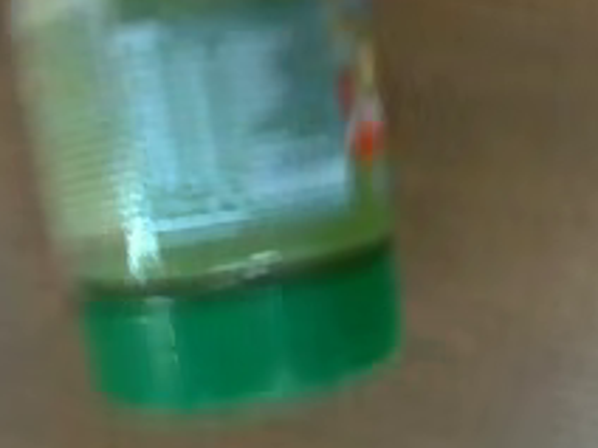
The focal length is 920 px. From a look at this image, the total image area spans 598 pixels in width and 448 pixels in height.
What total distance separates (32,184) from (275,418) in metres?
0.08

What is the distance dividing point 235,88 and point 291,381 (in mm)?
53

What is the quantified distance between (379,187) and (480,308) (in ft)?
0.21

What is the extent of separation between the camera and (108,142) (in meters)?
0.16

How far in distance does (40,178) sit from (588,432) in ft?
0.49

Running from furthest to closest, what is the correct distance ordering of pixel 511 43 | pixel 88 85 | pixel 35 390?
pixel 35 390
pixel 511 43
pixel 88 85

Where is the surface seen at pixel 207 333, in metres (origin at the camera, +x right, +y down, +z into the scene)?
(-0.016, 0.020, 0.165)

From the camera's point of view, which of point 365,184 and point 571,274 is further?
point 571,274

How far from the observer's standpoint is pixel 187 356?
166 millimetres

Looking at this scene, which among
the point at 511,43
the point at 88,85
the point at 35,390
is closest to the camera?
the point at 88,85

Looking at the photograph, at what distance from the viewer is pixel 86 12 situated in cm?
15.8

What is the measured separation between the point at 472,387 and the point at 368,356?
0.06 metres

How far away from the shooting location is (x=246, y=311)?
16.5 cm

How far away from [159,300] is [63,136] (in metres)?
0.03

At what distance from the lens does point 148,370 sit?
0.556ft

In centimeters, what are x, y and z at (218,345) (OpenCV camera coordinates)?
(-1.4, 2.2, 16.5)

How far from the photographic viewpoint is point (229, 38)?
158 millimetres

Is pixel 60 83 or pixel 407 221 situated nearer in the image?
pixel 60 83

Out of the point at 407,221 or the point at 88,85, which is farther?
the point at 407,221

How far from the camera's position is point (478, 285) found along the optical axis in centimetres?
22.3

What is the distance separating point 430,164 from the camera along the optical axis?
0.721 feet

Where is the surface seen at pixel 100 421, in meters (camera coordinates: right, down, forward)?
(-0.051, 0.051, 0.238)

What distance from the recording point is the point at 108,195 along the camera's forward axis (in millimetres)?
165
